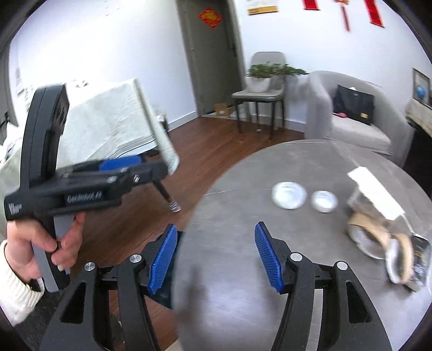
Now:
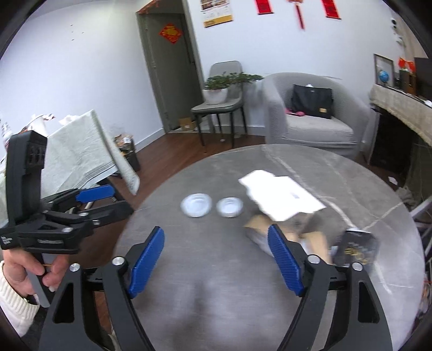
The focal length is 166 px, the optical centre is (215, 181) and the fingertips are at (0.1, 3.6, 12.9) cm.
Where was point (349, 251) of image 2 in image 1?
[418, 253]
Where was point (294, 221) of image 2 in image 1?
[386, 222]
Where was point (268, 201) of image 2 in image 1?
[378, 201]
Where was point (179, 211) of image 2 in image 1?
[267, 200]
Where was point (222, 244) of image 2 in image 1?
[323, 241]
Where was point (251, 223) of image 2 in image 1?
[356, 220]
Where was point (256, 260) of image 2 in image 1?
[354, 260]
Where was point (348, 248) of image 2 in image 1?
[417, 251]
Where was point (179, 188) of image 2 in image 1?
[258, 173]
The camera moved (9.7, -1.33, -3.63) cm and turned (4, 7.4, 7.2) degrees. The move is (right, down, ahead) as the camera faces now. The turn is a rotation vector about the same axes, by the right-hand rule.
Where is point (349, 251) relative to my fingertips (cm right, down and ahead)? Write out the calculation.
In image 1: (418, 253)
Lens distortion: too large to triangulate
Estimated depth: about 11.7 cm
Right of the camera: about 13.9 cm
Down from the camera: about 7.2 cm
From the fingertips = (right, down, depth) - fingertips = (13.9, 7.2, 11.7) - (0.1, 3.6, 12.9) = (13.8, 3.6, -1.2) cm
Would the fingertips close on that exact spot? no
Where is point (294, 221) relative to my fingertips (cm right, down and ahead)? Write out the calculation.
In image 1: (386, 222)
Lens distortion: too large to triangulate
Estimated depth: about 16.5 cm
Right of the camera: about 8.7 cm
Down from the camera: about 4.4 cm
From the fingertips = (right, down, depth) - fingertips = (8.7, 4.4, 16.5) - (0.1, 3.6, 12.9) = (8.6, 0.8, 3.6) cm
Would the fingertips close on that exact spot? no
